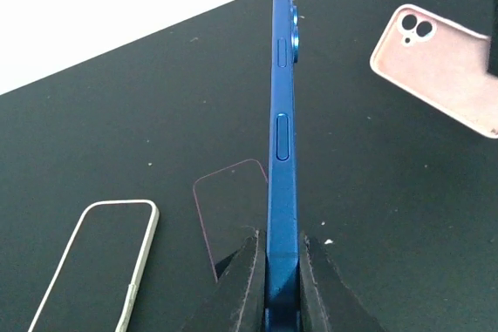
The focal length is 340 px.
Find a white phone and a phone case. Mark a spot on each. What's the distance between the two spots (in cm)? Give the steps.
White phone: at (85, 306), depth ≈ 27.1 cm
Phone case: at (425, 53), depth ≈ 34.1 cm
Gap across the image ≈ 37.3 cm
Depth gap = 34.1 − 27.1 = 7.0 cm
Total distance = √(gap across the image² + depth gap²) = √(37.3² + 7.0²) = 38.0 cm
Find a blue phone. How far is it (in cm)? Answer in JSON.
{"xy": [282, 249], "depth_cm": 8.2}
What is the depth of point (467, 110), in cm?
32.5
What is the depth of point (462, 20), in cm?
48.5
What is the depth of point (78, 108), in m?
0.471
